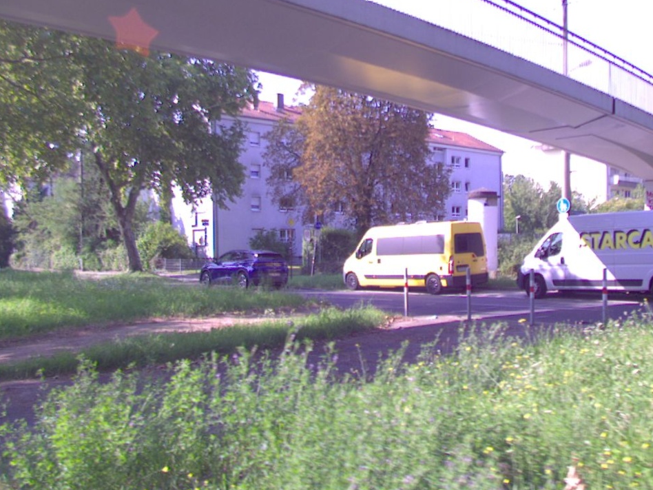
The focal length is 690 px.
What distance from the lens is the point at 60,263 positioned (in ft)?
242

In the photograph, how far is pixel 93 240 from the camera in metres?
65.9

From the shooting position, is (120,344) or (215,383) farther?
(120,344)

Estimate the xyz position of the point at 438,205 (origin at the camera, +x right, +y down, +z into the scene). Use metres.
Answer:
(6.26, -2.15, 37.70)

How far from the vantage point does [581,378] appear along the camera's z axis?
5531 mm

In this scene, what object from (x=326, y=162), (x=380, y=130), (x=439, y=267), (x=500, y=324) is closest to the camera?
(x=500, y=324)

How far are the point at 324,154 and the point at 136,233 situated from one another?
96.0ft

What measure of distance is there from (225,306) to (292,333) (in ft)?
14.7

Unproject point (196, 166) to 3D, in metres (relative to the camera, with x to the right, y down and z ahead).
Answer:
(-7.98, -4.79, 44.96)

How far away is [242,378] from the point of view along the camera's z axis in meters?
9.49

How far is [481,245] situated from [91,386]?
17001 millimetres

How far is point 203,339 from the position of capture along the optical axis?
13.0 m

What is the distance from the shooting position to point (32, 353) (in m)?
12.4

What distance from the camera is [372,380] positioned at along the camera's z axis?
28.3 ft

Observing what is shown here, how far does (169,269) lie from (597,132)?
42.1 meters

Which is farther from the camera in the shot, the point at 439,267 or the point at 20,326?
the point at 439,267

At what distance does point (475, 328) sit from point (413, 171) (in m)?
25.3

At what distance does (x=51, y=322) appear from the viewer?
1495cm

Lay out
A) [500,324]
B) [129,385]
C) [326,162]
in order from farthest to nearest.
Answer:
[326,162], [500,324], [129,385]

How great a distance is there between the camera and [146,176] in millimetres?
44289

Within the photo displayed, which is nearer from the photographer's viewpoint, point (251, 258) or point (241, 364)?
point (241, 364)

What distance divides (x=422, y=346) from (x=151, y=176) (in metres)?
36.5

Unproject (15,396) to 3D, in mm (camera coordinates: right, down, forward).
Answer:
(-3723, 1793, 8920)
